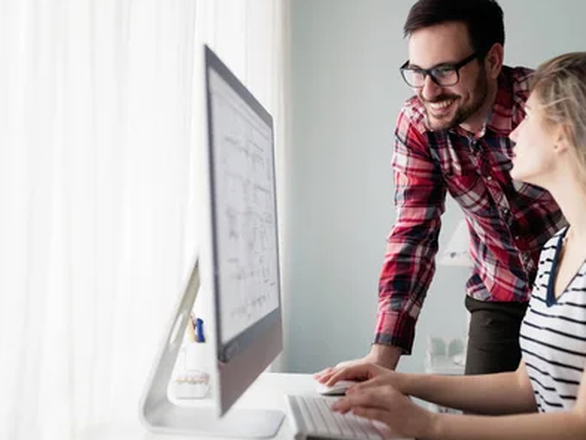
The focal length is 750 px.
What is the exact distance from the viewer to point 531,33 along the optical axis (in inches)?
119

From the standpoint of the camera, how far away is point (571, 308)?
3.35ft

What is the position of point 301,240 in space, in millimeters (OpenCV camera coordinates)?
(39, 88, 3170)

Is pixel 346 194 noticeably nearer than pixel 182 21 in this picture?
No

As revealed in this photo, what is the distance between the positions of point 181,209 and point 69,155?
0.48m

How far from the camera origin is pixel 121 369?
4.47 ft

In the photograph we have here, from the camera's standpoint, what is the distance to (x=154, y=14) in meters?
1.49

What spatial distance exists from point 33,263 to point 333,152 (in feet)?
7.27

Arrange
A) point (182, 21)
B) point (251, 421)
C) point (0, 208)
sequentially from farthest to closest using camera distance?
point (182, 21), point (251, 421), point (0, 208)

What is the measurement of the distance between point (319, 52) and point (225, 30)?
3.44 feet

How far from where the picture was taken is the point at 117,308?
137 cm

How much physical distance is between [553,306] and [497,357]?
0.72 meters

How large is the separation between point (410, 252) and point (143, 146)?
2.14ft

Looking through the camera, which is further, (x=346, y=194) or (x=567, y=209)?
(x=346, y=194)

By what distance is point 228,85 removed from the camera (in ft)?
3.40

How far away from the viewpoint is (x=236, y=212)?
39.4 inches

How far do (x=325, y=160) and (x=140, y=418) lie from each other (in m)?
2.17

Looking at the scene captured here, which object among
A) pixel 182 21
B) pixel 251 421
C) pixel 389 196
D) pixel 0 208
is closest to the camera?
pixel 0 208

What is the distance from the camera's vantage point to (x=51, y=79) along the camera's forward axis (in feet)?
3.54

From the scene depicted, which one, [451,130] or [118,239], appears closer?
[118,239]

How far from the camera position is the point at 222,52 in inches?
84.0

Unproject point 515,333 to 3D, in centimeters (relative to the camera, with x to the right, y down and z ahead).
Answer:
(53, 27, 177)

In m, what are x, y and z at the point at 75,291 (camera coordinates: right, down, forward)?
(-0.34, 0.11, 1.19)
